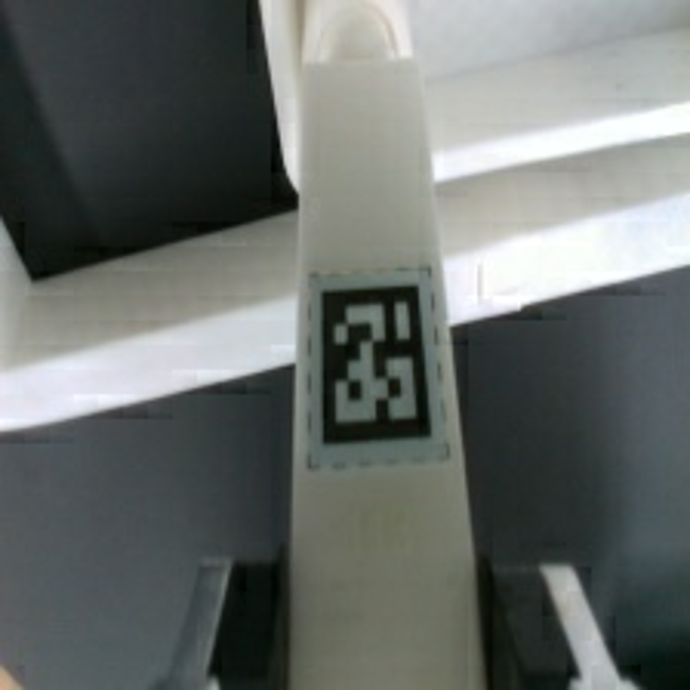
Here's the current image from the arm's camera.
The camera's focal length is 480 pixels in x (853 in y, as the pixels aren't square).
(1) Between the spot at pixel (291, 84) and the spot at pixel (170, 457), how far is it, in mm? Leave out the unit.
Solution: 171
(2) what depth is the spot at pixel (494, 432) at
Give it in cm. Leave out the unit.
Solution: 26.6
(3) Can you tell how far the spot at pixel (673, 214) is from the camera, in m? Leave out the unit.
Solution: 0.173
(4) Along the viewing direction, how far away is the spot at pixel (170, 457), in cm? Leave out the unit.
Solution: 26.5
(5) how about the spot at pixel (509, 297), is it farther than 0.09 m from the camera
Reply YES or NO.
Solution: YES
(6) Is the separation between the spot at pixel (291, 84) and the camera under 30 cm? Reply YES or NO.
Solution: YES
